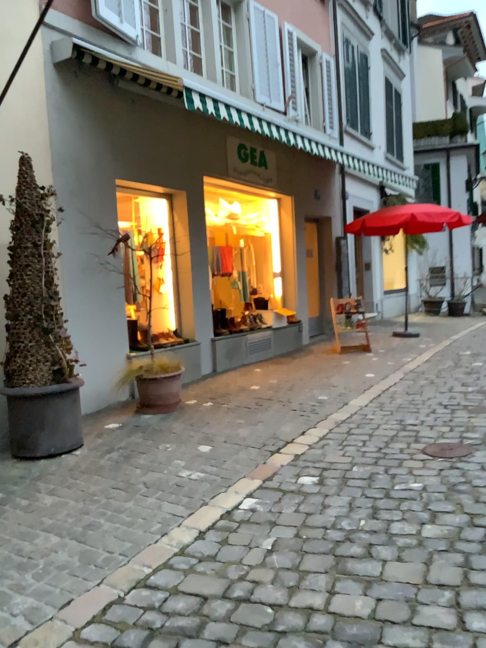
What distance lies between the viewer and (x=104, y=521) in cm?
285

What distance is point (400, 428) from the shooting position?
160 inches

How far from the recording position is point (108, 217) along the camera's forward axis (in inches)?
191

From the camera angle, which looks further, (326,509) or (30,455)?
(30,455)

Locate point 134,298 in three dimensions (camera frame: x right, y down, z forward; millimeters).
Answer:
(-960, -162, 4785)

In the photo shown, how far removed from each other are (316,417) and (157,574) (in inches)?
92.0

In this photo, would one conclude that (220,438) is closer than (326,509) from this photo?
No

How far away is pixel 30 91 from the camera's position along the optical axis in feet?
14.3

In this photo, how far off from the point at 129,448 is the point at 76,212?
2.12m

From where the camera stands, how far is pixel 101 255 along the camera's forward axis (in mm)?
4855

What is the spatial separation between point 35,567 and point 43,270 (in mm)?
2106

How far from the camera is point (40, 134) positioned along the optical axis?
4449mm

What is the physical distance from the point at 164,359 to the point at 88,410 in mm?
864

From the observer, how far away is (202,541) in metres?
2.62

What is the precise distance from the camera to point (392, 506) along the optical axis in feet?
9.12

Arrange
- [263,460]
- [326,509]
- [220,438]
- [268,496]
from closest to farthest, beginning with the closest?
1. [326,509]
2. [268,496]
3. [263,460]
4. [220,438]

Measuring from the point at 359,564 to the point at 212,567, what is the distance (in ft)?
2.10

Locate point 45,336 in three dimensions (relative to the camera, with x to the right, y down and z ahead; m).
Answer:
(-1.42, 0.14, 3.90)

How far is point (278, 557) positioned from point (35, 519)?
138 centimetres

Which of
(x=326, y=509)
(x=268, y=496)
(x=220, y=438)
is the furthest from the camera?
(x=220, y=438)

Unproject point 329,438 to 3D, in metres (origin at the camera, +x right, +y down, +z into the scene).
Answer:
(0.65, 0.90, 4.01)

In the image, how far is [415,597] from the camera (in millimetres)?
2021
